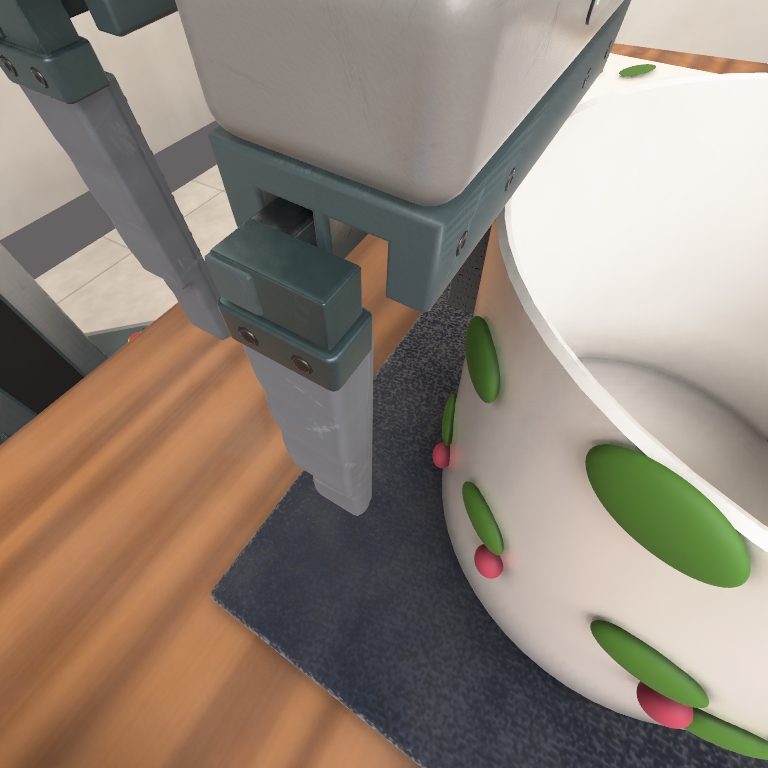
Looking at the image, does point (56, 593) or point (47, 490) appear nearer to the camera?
point (56, 593)

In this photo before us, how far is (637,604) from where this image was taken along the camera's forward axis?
98 mm

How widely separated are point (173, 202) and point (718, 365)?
1.047 ft

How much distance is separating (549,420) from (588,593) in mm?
57

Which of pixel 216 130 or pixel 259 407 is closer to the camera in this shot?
pixel 216 130

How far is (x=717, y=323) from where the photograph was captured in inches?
9.71

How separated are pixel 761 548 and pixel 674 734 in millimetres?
196

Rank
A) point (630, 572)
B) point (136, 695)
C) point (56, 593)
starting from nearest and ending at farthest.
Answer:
1. point (630, 572)
2. point (136, 695)
3. point (56, 593)

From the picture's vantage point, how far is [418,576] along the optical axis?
0.23 metres

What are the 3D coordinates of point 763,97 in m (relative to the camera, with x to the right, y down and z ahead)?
(0.153, -0.116, 0.165)

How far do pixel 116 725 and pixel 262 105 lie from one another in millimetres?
274

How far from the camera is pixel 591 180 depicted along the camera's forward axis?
0.601 ft

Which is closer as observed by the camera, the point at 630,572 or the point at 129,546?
the point at 630,572

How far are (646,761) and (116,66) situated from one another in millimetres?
2613

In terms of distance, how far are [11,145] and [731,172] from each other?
2.33 m

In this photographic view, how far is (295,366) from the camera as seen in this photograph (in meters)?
0.08

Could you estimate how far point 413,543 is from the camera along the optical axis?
0.24 metres

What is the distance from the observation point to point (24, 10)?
0.321 feet

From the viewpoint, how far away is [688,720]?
0.367ft

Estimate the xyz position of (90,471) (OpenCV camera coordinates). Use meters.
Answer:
(-0.200, 0.060, 0.278)

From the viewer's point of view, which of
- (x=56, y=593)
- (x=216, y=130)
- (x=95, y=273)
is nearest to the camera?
(x=216, y=130)

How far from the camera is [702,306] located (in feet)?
0.80

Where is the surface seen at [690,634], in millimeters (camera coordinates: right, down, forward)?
(67, 55, 89)
